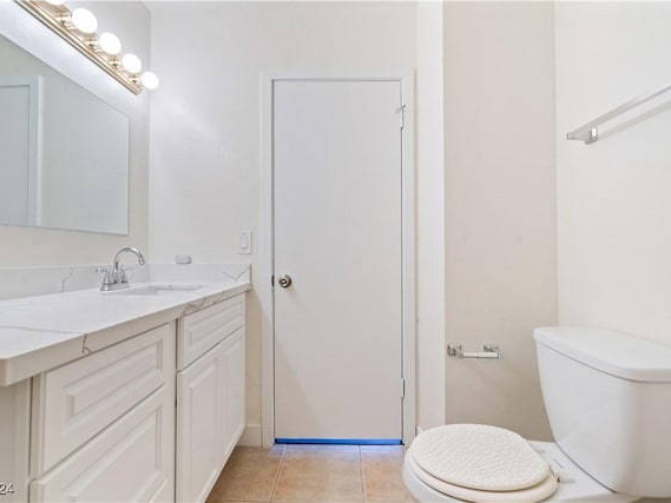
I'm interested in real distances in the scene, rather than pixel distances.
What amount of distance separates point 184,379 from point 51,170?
94cm

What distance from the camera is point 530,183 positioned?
1.36 metres

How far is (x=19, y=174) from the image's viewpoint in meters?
1.10

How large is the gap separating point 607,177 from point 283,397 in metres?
1.70

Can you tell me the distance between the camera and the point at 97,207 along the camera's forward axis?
4.86 feet

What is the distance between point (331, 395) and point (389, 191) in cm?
114

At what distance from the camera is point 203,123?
1.85 meters

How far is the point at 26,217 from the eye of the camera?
1123 millimetres

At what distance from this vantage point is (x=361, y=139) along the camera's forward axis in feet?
6.03

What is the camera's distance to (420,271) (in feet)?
5.85

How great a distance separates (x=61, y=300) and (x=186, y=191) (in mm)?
922

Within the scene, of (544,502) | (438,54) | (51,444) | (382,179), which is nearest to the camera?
(51,444)

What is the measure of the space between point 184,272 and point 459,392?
147 centimetres

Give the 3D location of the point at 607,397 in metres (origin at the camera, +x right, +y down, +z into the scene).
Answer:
(0.66, 0.36, 0.85)

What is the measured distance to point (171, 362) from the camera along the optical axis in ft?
3.28

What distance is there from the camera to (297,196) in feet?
6.00

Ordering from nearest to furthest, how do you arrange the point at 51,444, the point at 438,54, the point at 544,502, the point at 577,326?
the point at 51,444 < the point at 544,502 < the point at 577,326 < the point at 438,54

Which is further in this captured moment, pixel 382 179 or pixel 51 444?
pixel 382 179

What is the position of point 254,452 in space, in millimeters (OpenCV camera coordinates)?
(-424, 1046, 1738)

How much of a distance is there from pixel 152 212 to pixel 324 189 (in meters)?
0.97

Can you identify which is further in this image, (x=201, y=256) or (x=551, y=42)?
(x=201, y=256)

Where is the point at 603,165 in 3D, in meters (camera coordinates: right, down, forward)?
(0.88, -0.28, 1.14)

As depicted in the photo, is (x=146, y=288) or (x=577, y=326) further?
(x=146, y=288)
